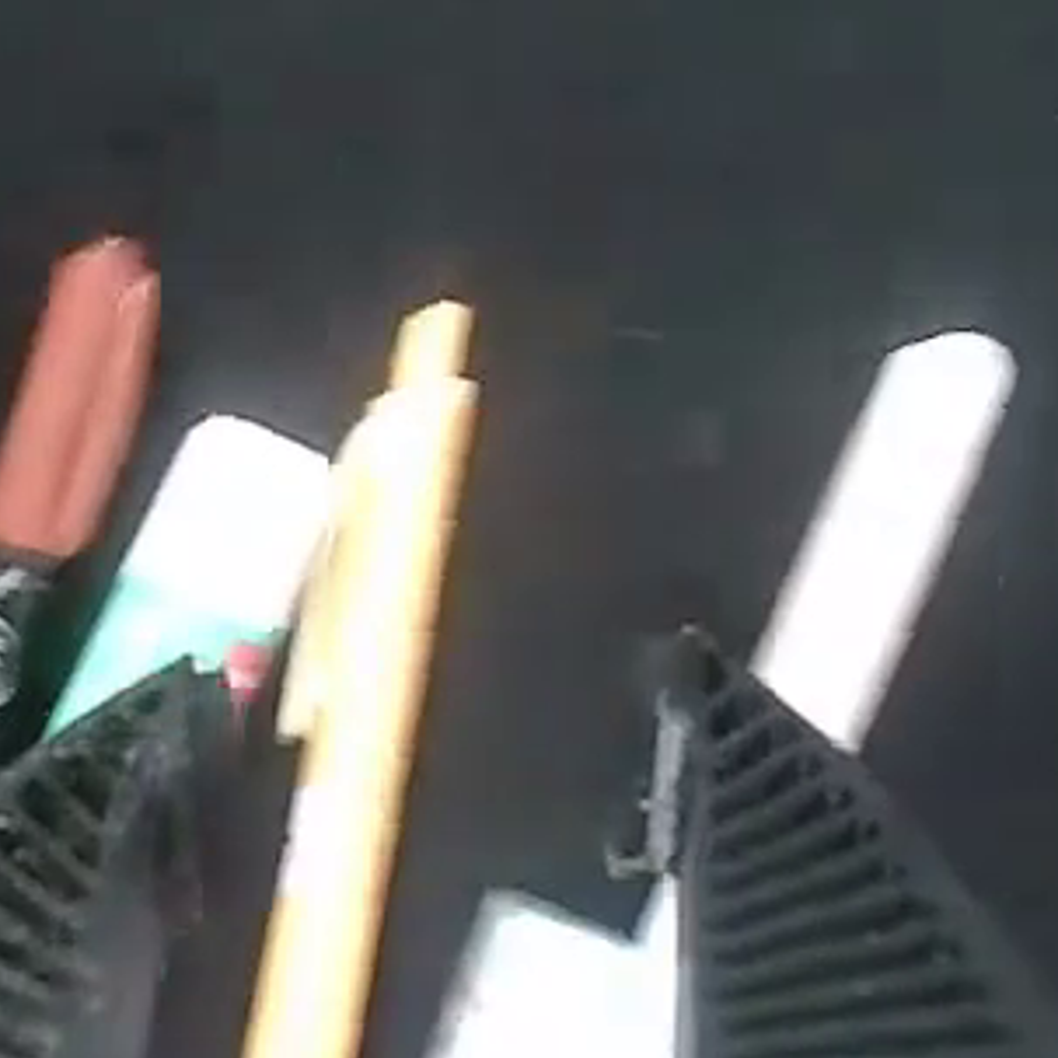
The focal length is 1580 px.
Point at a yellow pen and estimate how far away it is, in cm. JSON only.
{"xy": [357, 668], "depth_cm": 20.2}
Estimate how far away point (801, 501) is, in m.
0.212
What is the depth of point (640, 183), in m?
0.215
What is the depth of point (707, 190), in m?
0.215
